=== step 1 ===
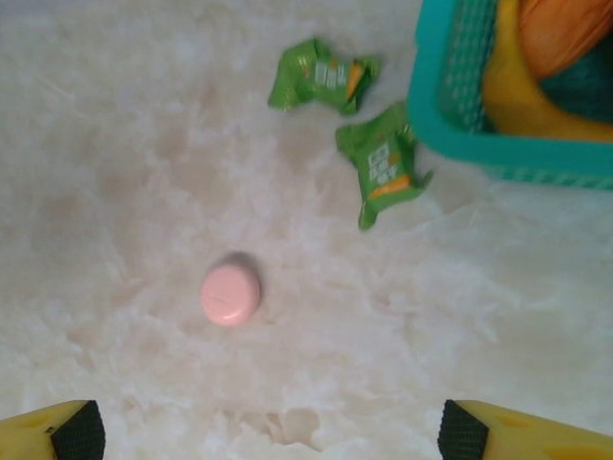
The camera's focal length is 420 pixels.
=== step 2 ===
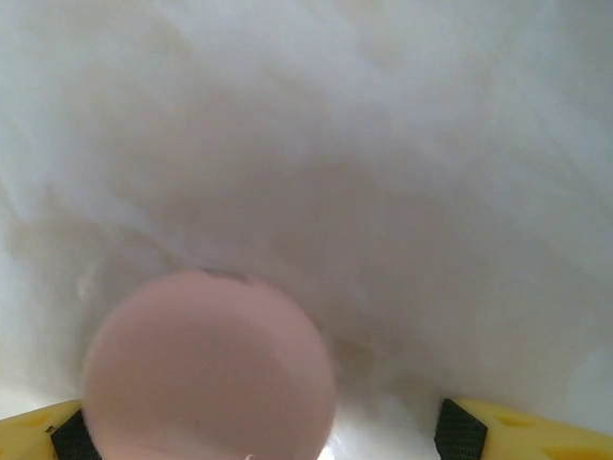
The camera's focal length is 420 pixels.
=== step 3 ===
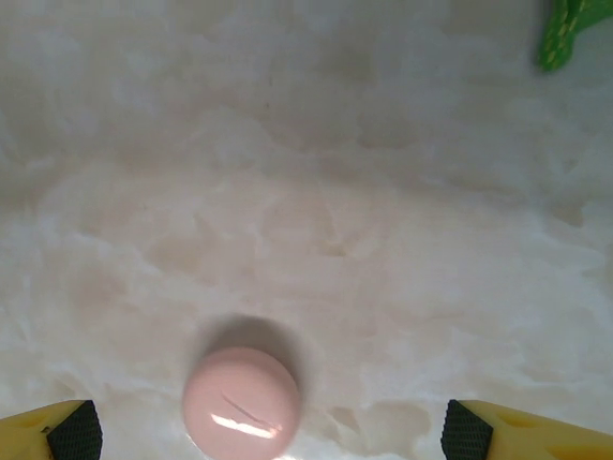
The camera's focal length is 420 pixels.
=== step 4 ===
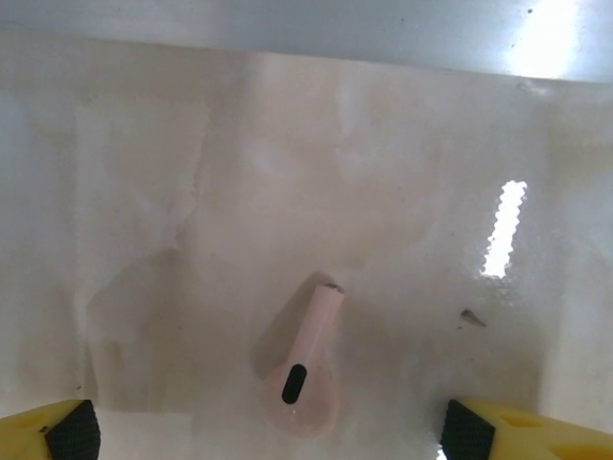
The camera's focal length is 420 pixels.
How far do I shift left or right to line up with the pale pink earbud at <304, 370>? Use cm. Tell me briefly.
0.6 cm to the right or so.

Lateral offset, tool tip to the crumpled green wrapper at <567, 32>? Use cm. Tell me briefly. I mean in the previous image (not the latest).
9.9 cm to the right.

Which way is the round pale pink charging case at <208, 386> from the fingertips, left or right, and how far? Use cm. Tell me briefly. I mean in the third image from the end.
Should be 1.2 cm to the left.

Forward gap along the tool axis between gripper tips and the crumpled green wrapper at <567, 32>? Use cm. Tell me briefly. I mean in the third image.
About 9.0 cm along the axis.

